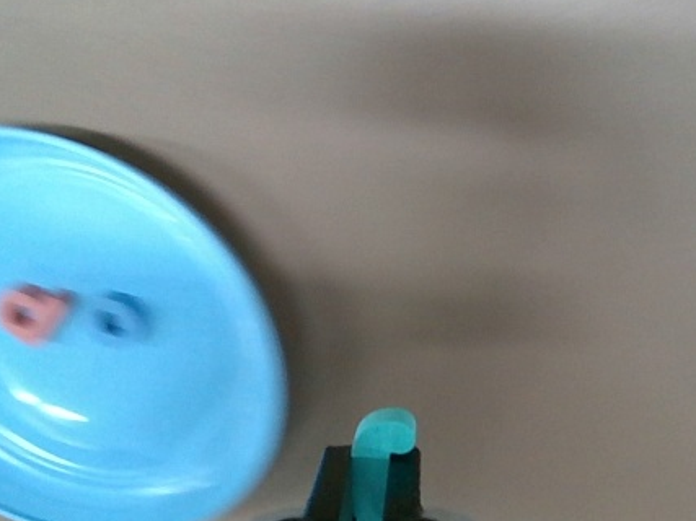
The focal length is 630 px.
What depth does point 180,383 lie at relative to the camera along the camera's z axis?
11.54 inches

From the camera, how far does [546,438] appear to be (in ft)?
0.906

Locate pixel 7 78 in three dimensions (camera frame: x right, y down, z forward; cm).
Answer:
(-13.3, -7.1, 25.8)

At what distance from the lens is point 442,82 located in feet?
0.738

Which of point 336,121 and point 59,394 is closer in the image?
point 336,121

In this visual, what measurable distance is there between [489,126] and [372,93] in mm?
45

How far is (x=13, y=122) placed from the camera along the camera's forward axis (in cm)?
26.5

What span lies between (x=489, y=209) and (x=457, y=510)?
0.153m

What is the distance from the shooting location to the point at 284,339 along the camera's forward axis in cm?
28.1

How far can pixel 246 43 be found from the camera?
0.233 meters

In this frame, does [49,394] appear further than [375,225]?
Yes

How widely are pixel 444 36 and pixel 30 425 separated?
0.265 meters

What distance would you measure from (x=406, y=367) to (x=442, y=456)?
0.165 feet

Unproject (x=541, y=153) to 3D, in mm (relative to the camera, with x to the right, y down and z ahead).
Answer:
(72, -40, 228)

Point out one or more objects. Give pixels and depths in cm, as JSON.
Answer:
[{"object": "blue plate", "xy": [193, 474], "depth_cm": 30.3}]

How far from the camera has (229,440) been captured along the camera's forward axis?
11.45 inches

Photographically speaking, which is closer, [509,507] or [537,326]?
[537,326]

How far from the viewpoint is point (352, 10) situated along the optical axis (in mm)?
221
